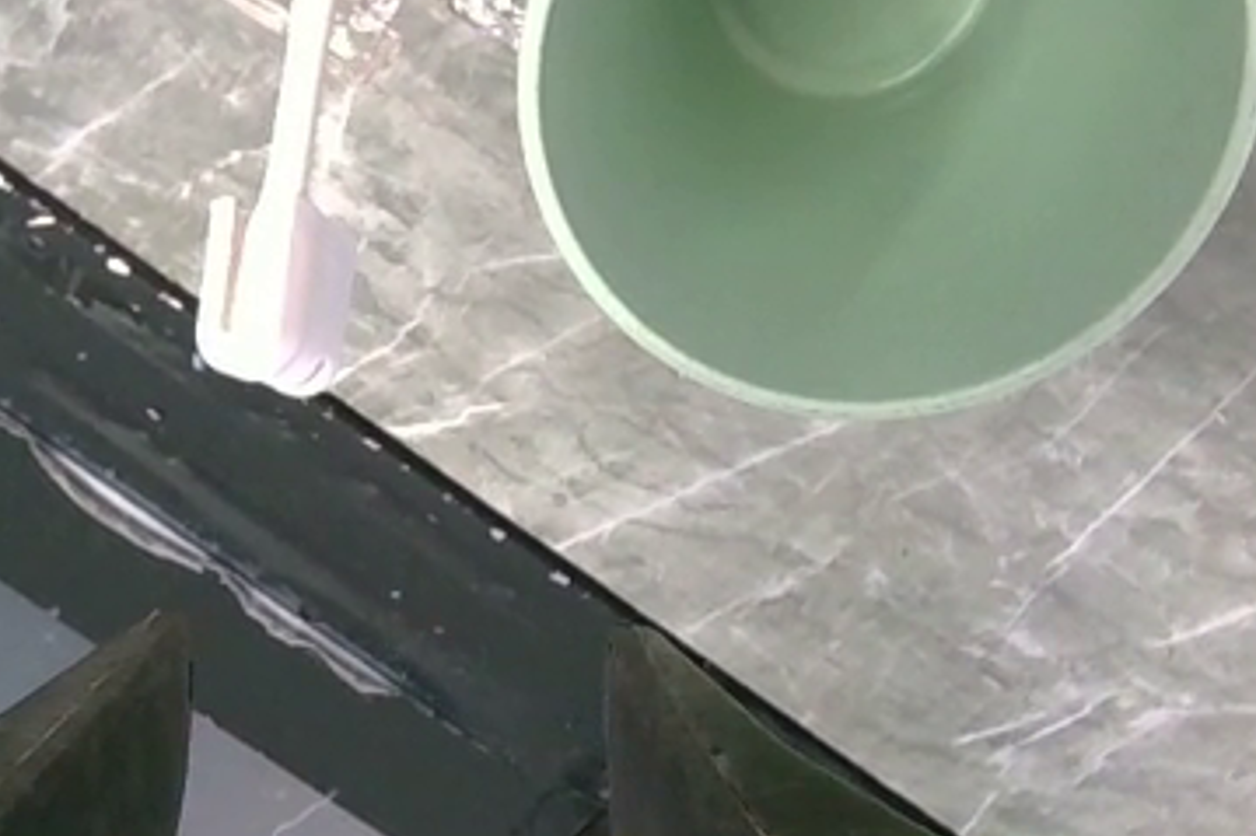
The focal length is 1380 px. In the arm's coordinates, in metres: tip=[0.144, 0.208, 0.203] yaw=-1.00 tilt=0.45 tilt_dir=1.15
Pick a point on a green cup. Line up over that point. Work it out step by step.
Green cup: at (897, 43)
Spot straight below the gripper: (638, 166)
Gap right in the picture ≈ 0.052 m
Gap up in the picture ≈ 0.031 m
Picture right, in the arm's axes = (cos(yaw), sin(yaw)) = (cos(-1.00), sin(-1.00)) = (0.540, -0.841)
Picture up, in the arm's axes = (-sin(yaw), cos(yaw)) = (0.841, 0.540)
Move = gap right × picture right + gap up × picture up = 0.052 × (0.540, -0.841) + 0.031 × (0.841, 0.540) = (0.054, -0.027) m
New position = tip + move = (0.144, 0.208) + (0.054, -0.027) = (0.198, 0.181) m
Length of the move = √(0.054² + (-0.027)²) = 0.060 m
Already lined up (within 0.02 m)? 0.060 ≥ 0.02, so no
